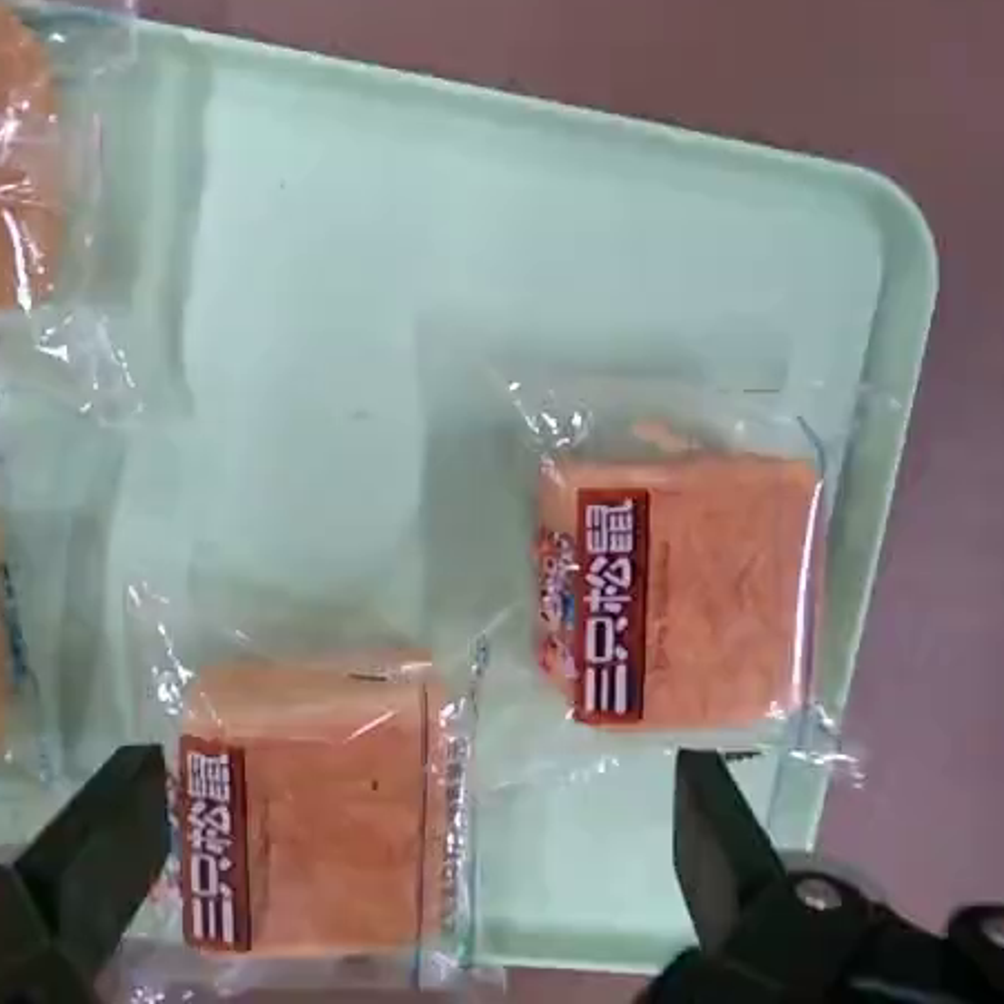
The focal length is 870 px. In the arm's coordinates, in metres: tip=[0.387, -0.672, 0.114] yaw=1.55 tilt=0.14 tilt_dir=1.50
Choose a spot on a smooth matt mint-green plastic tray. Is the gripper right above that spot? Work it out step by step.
Smooth matt mint-green plastic tray: at (301, 201)
Spot straight below the gripper: (400, 596)
Error right in the picture ≈ -0.026 m
Error up in the picture ≈ 0.118 m
Picture right, in the arm's axes = (cos(yaw), sin(yaw)) = (cos(1.55), sin(1.55)) = (0.021, 1.000)
Picture up, in the arm's axes = (-sin(yaw), cos(yaw)) = (-1.000, 0.021)
Move = error right × picture right + error up × picture up = -0.026 × (0.021, 1.000) + 0.118 × (-1.000, 0.021) = (-0.119, -0.024) m
Target = tip + move = (0.387, -0.672) + (-0.119, -0.024) = (0.268, -0.696) m
Distance to move = √((-0.119)² + (-0.024)²) = 0.121 m
Lined up (within 0.02 m)? 0.121 ≥ 0.02, so no
